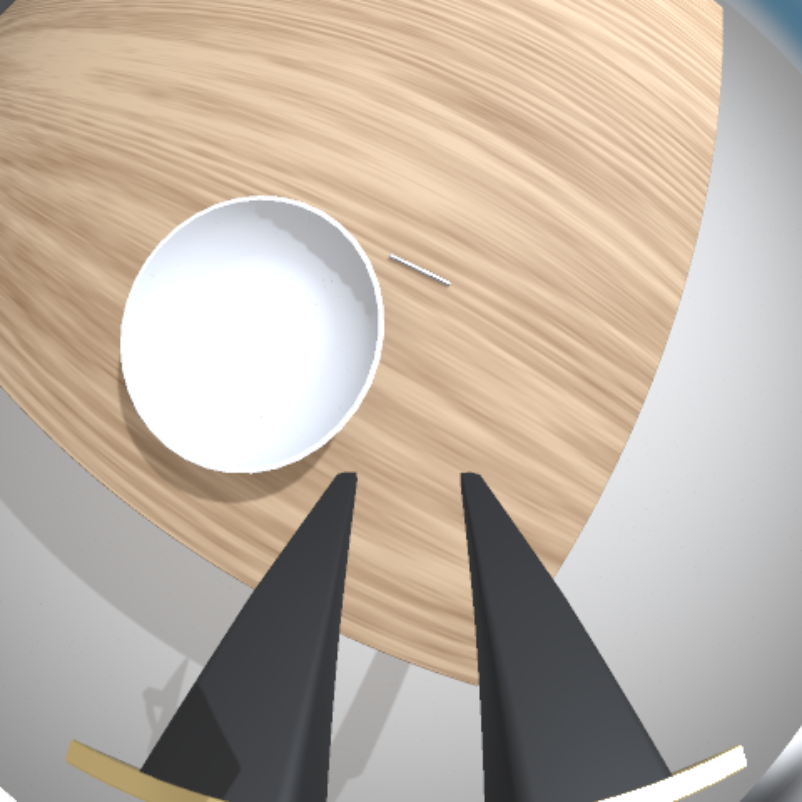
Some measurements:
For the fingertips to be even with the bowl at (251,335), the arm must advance 4.9 inches.
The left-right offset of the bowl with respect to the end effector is 3.8 inches to the left.
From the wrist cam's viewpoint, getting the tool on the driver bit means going up.
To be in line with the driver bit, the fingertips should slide 0.3 inches to the right.
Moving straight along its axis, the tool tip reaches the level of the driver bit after 6.1 inches.
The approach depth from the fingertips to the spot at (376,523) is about 2.8 inches.
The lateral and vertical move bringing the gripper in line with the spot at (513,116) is 3.2 inches to the right and 5.6 inches up.
